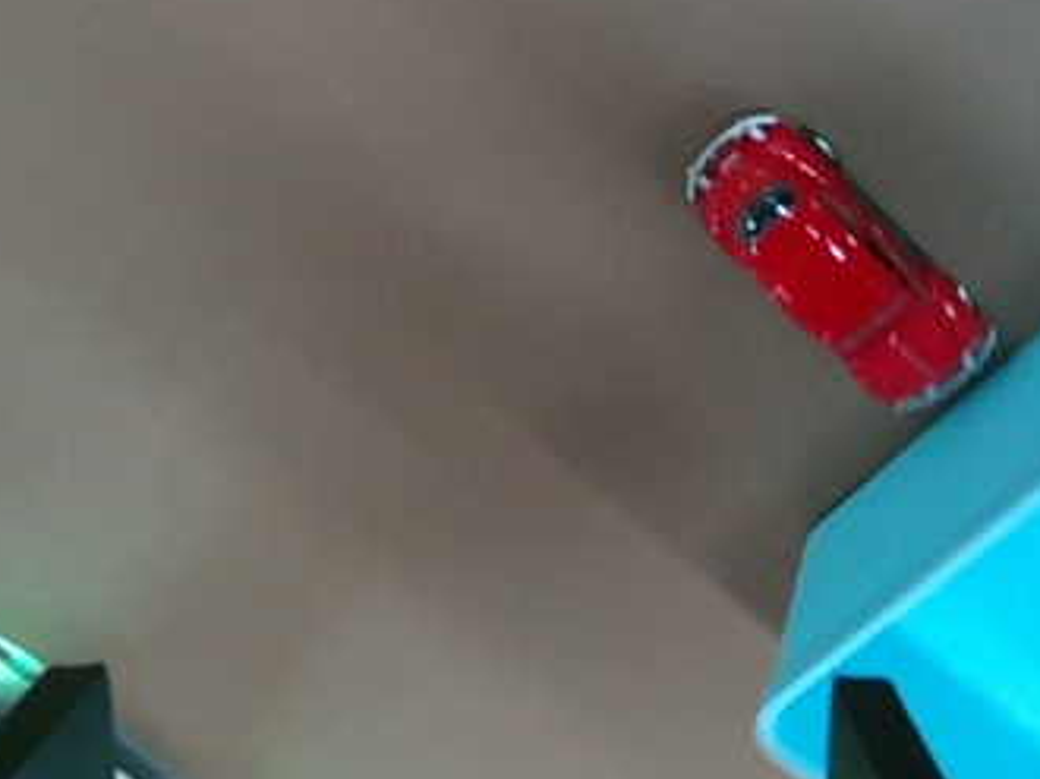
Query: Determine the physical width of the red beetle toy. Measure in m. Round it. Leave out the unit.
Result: 0.04
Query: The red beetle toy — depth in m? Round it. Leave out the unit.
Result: 0.39
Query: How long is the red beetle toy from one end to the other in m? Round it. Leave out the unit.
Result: 0.11
